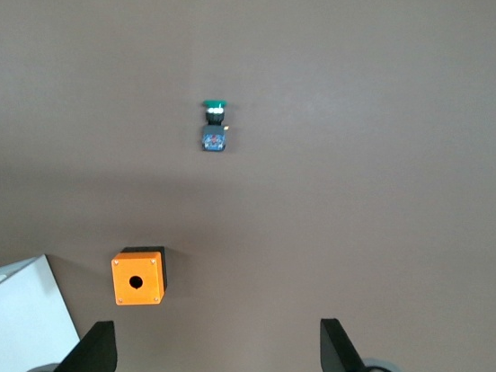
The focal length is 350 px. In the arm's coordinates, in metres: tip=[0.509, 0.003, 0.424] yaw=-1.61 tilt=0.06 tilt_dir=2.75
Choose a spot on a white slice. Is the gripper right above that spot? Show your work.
White slice: at (5, 332)
Where the gripper would land: (237, 190)
Gap right in the picture ~ -0.311 m
Gap up in the picture ~ -0.168 m
Picture right, in the arm's axes = (cos(yaw), sin(yaw)) = (cos(-1.61), sin(-1.61)) = (-0.039, -0.999)
Picture up, in the arm's axes = (-sin(yaw), cos(yaw)) = (0.999, -0.039)
Move = gap right * picture right + gap up * picture up = -0.311 * (-0.039, -0.999) + (-0.168) * (0.999, -0.039) = (-0.156, 0.317) m
Target = tip + move = (0.509, 0.003) + (-0.156, 0.317) = (0.353, 0.320) m
Distance to move = sqrt((-0.156)**2 + 0.317**2) = 0.353 m
Lined up (within 0.02 m)? 0.353 >= 0.02, so no
